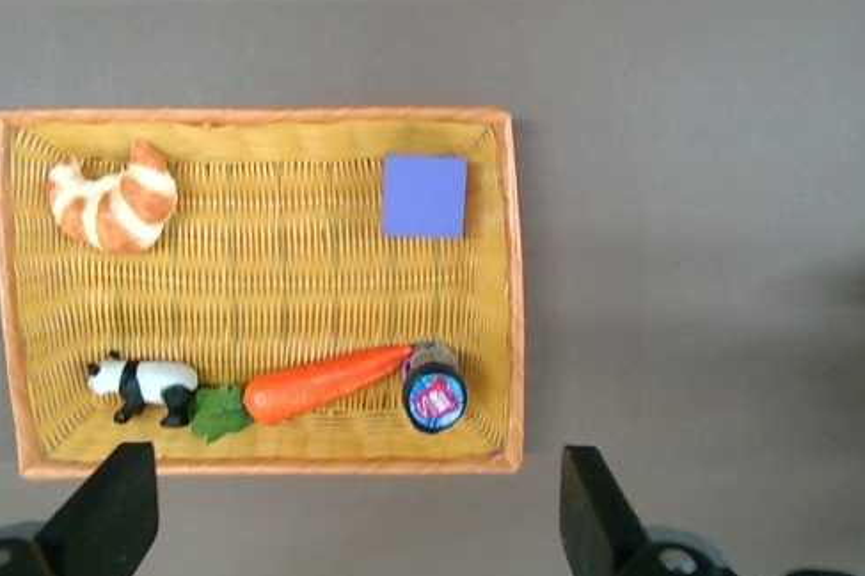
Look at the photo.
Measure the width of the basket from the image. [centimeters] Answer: About 27.7 cm.
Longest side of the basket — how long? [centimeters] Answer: About 39.6 cm.
